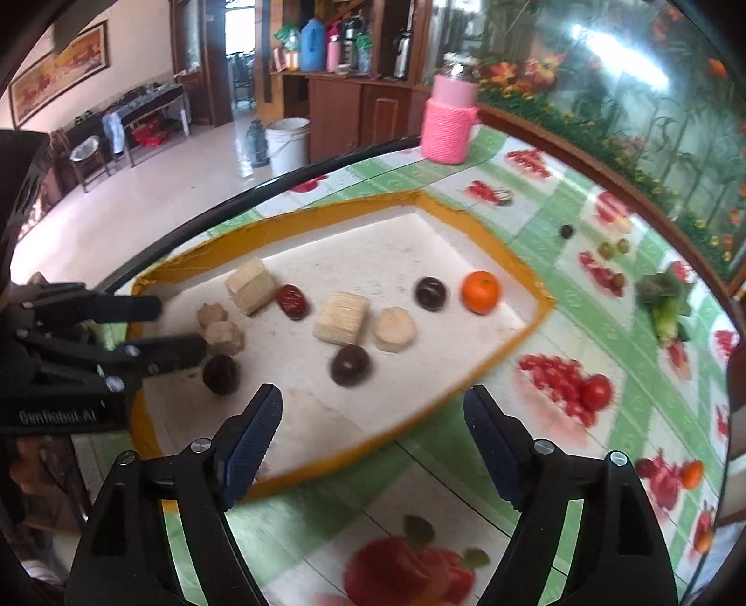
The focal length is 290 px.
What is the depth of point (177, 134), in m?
2.543
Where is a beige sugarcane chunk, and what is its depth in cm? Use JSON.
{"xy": [343, 312], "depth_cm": 18.4}
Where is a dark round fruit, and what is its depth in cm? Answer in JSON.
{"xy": [221, 371], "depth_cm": 16.2}
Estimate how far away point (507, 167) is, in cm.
43.6
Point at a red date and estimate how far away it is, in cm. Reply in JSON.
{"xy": [288, 297], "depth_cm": 20.5}
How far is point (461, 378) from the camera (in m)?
0.193
